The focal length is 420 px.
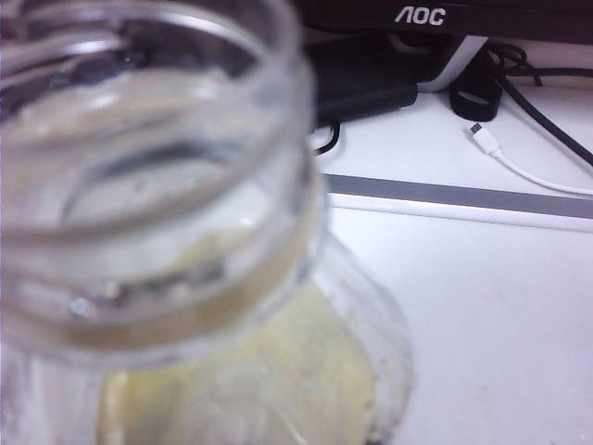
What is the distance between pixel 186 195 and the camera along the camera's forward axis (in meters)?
0.227

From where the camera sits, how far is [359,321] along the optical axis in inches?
7.16

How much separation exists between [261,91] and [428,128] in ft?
0.358

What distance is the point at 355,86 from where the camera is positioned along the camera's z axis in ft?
0.855

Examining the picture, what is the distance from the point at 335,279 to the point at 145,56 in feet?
0.595

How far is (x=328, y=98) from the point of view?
0.841ft

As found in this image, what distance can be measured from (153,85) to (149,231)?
0.099 m

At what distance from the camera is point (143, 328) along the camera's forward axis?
0.592ft

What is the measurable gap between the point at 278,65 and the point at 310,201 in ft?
0.290

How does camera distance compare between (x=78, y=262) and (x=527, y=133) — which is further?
(x=527, y=133)

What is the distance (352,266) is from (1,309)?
0.515ft

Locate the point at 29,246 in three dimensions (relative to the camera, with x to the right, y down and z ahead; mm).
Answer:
(-129, 12, 200)

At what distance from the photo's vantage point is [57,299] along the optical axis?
0.187 metres

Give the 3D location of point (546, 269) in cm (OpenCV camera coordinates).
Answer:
(12.3, 2.4, 21.3)

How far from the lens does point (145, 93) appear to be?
254mm

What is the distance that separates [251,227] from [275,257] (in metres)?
0.023

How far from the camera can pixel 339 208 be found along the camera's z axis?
0.770ft

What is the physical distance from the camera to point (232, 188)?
0.759 ft

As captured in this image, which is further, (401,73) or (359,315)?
(401,73)

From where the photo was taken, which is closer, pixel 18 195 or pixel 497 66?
pixel 18 195

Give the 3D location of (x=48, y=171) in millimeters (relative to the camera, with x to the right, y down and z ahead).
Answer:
(-135, -26, 226)
